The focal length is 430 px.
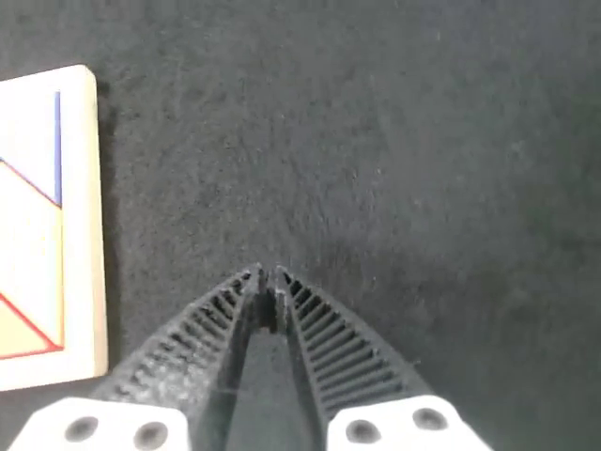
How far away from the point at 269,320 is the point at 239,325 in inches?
0.79

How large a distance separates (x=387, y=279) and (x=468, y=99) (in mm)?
71

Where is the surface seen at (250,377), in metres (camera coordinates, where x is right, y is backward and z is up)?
(-0.015, -0.140, -0.052)

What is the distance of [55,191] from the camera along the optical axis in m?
0.162

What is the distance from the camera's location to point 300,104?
16.1 cm

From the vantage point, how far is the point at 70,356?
0.145 meters

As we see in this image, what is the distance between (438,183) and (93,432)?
12.1cm

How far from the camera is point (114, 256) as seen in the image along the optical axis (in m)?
0.157

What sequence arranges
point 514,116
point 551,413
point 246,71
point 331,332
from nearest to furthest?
point 331,332 < point 551,413 < point 514,116 < point 246,71

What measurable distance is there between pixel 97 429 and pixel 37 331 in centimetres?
9.5

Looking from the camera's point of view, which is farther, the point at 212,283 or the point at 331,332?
the point at 212,283

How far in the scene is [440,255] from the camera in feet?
0.462

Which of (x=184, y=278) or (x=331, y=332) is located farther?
(x=184, y=278)

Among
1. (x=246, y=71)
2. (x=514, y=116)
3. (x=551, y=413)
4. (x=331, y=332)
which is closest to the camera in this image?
(x=331, y=332)

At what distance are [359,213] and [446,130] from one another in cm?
4.3

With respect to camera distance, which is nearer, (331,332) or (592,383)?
(331,332)

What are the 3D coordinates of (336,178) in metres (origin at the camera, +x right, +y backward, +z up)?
(0.015, -0.152, 0.015)

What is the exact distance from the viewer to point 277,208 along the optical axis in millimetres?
152

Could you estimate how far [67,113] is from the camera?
0.169 meters

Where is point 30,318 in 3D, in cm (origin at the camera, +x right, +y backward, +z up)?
(-9.2, -14.9, -3.5)

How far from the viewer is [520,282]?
135mm

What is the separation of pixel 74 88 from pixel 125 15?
0.041 meters

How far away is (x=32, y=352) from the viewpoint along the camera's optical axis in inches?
5.77
